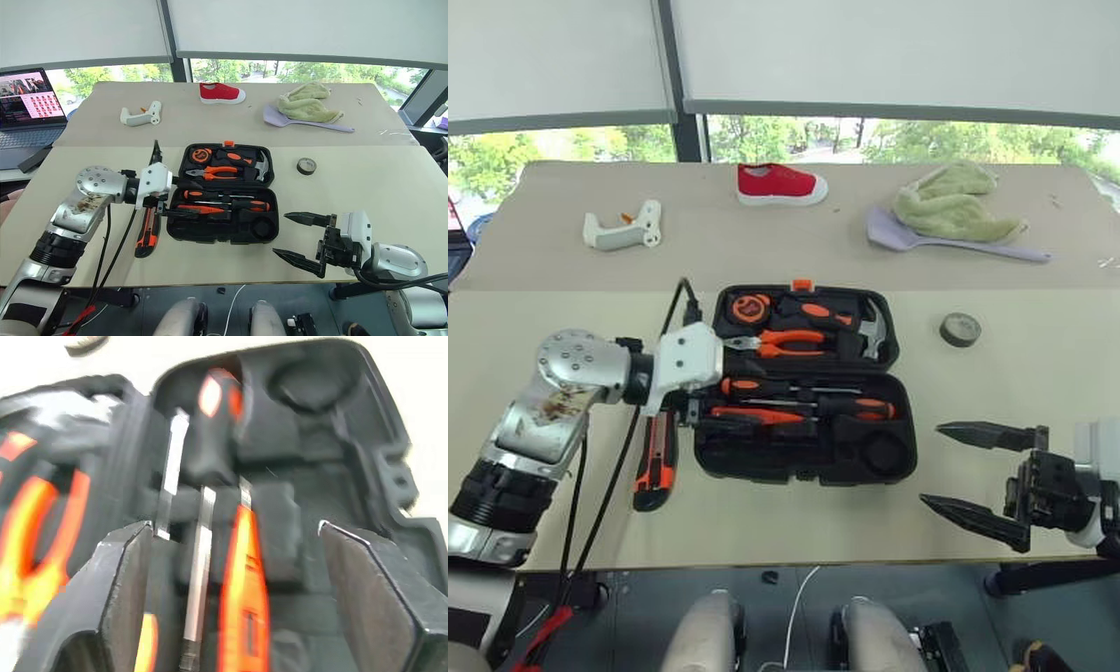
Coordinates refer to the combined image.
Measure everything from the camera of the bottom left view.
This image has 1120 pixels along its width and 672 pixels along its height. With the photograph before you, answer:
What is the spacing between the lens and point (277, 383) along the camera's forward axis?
0.225 metres

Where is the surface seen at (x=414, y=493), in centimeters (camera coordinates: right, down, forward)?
(8.1, -0.4, 15.3)

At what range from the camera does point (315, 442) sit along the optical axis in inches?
7.78

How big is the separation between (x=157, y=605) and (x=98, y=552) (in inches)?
2.34

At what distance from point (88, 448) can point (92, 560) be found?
0.145m

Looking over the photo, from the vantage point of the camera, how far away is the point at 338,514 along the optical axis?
0.179 m

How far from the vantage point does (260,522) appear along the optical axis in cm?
16.8

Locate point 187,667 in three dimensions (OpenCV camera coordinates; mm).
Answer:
(-15, 67, 141)

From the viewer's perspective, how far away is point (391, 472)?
162mm

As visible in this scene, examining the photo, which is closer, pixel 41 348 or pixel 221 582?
pixel 221 582

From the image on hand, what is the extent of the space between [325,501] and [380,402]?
2.41 inches

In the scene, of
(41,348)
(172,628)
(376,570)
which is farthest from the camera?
(41,348)

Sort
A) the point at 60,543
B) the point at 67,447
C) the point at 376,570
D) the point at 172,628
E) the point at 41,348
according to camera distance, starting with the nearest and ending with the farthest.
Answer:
the point at 376,570 → the point at 172,628 → the point at 60,543 → the point at 67,447 → the point at 41,348

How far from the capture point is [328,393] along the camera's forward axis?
0.216m

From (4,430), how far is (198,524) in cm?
17.9

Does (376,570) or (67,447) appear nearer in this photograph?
(376,570)

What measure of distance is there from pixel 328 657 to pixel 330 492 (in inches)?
3.29

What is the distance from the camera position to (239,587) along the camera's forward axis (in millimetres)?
148

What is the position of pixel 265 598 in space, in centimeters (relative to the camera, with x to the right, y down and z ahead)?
(1.9, 4.3, 15.8)

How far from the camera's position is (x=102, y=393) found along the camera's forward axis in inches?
10.08

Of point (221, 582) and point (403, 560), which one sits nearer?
point (403, 560)

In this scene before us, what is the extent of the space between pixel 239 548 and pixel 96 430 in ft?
0.428

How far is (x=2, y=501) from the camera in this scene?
0.206m
